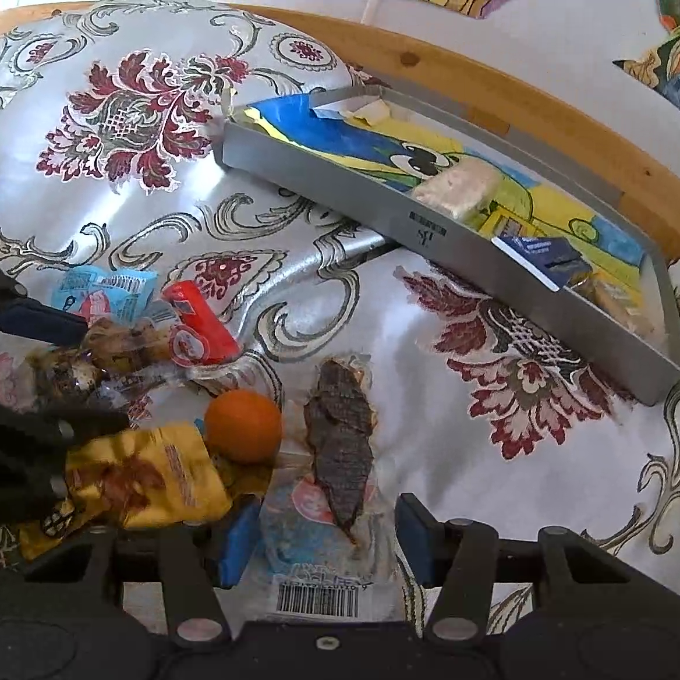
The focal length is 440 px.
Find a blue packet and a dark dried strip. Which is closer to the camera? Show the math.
Blue packet: pixel (108, 290), depth ≈ 22.8 cm
Dark dried strip: pixel (341, 447), depth ≈ 15.7 cm
Comparison: 15.7 < 22.8
Answer: dark dried strip
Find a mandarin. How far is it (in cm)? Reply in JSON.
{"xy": [243, 427], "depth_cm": 19.6}
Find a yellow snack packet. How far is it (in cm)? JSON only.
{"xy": [149, 482], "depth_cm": 17.1}
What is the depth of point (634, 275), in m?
0.34
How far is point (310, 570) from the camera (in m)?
0.12
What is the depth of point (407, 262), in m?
0.25
